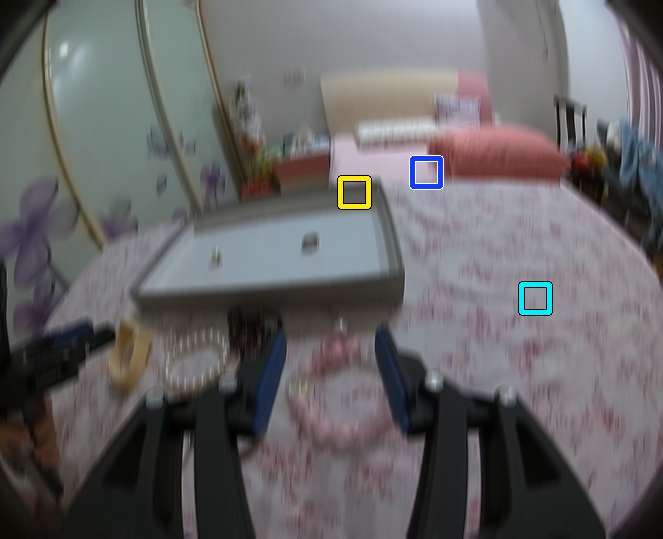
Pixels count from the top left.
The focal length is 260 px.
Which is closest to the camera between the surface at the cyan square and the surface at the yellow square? The surface at the cyan square.
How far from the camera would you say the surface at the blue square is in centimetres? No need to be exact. Around 121 centimetres.
